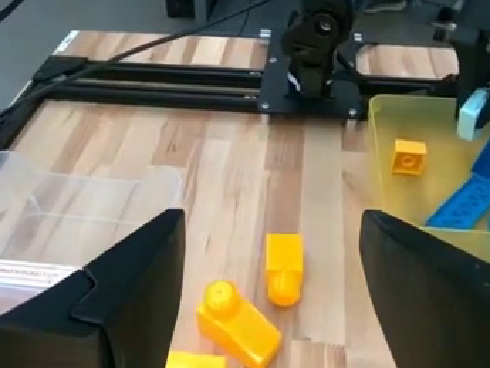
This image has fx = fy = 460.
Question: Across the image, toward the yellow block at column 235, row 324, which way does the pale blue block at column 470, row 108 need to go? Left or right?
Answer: Left

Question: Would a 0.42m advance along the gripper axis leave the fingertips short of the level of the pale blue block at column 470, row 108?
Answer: No

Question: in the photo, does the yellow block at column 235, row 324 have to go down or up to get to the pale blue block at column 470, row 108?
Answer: Up

